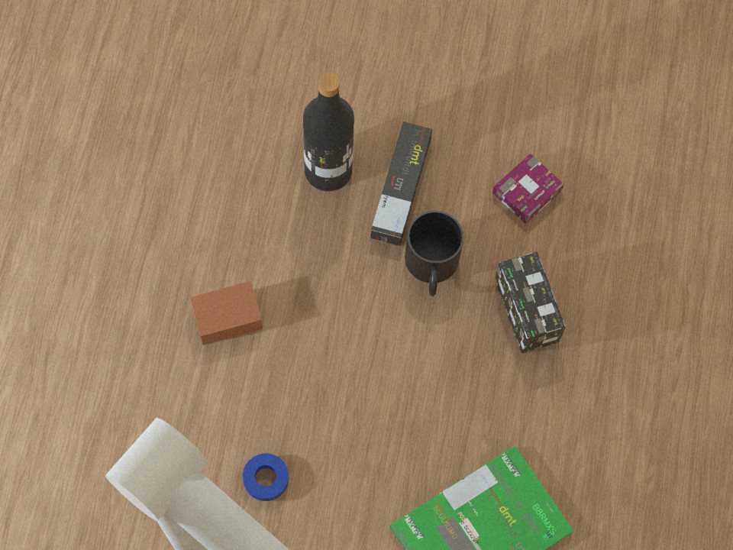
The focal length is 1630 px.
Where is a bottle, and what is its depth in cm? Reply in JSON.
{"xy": [328, 137], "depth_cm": 240.0}
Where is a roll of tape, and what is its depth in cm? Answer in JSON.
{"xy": [269, 490], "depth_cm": 239.0}
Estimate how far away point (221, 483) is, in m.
2.412
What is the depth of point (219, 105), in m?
2.628
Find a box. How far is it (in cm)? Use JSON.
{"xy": [527, 188], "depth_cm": 256.1}
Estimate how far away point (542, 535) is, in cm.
238.3
